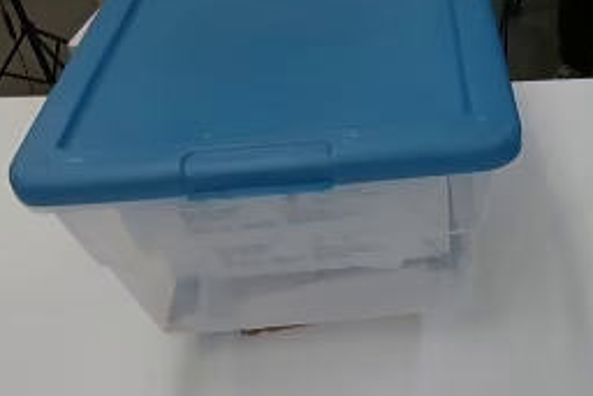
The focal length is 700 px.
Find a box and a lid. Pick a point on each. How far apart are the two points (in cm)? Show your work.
Box: pixel (304, 246), depth: about 47.6 cm
Lid: pixel (293, 38), depth: about 52.1 cm
Difference across the image: about 15.1 cm
Depth difference = 52.1 - 47.6 = 4.5 cm
Total distance = sqrt(difference across the image^2 + depth difference^2) = sqrt(15.1^2 + 4.5^2) = 15.8 cm
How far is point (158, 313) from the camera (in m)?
0.52
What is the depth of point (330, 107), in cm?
45.5
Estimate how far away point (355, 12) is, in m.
0.54
